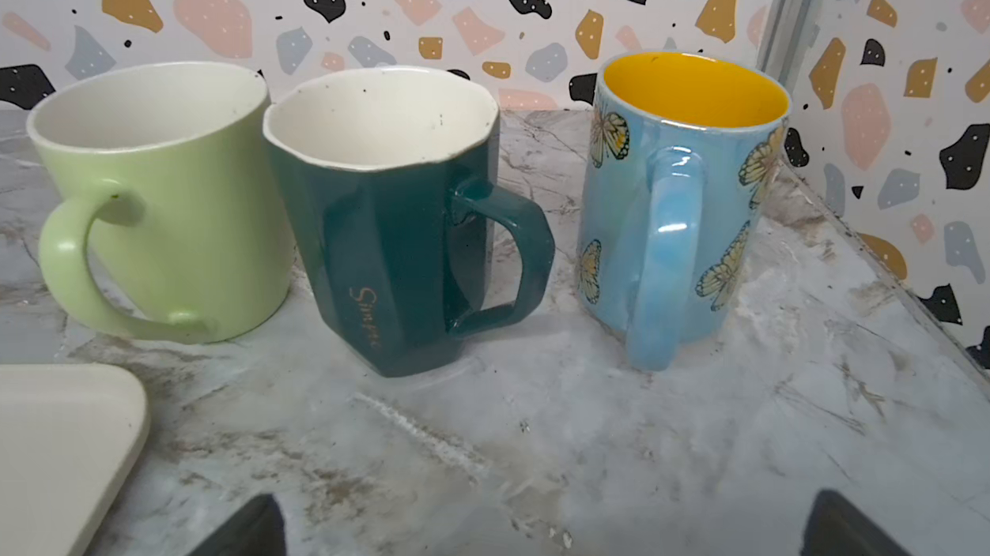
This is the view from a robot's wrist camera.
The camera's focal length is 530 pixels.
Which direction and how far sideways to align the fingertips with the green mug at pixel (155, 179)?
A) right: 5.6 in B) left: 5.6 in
B
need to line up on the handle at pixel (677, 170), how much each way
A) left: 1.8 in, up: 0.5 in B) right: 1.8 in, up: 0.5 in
B
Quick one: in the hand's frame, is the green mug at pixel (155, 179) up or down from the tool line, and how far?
up: 0.5 in
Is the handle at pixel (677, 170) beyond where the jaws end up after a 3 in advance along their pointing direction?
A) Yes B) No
A
